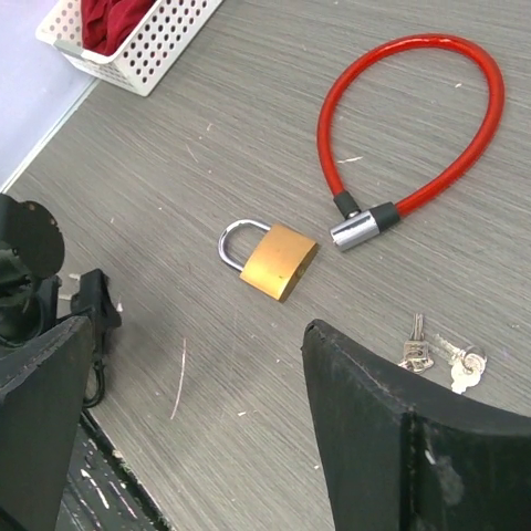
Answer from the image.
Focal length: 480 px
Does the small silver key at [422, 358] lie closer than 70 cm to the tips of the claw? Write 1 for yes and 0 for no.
1
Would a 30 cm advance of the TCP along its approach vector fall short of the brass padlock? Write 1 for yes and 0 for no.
0
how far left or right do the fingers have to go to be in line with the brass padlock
That's 7.0 cm to the right.
